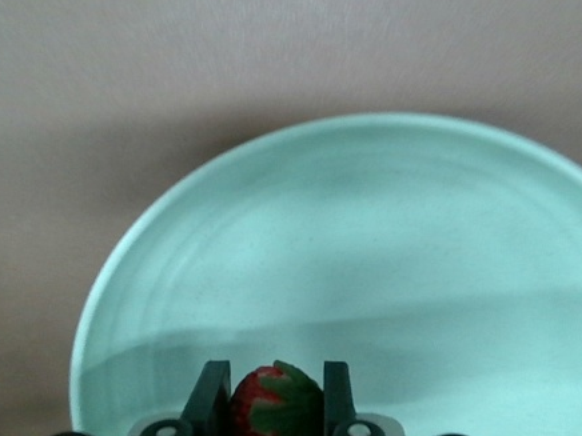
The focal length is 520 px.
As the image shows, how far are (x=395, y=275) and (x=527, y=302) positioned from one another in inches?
1.83

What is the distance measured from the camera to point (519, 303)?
0.175 meters

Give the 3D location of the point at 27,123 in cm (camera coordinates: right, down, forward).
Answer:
(-8.6, -3.1, 17.0)

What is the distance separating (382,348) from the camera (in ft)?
0.602

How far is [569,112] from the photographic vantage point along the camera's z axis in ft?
0.526

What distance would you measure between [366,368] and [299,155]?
83mm

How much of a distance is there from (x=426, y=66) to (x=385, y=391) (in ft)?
0.376

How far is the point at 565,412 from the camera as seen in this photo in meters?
0.183

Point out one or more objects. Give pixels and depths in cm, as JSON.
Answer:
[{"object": "plate", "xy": [411, 244], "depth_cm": 17.2}, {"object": "strawberry", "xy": [272, 420], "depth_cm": 14.5}]

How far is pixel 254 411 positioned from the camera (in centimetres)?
14.7

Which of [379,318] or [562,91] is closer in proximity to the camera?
[562,91]

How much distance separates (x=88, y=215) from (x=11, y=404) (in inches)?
3.30

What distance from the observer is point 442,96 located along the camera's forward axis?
16.1cm

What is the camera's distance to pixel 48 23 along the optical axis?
0.160 metres

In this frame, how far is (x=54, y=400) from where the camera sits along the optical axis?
0.656 feet

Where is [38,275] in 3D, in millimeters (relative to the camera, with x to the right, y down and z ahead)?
(-89, 20, 185)
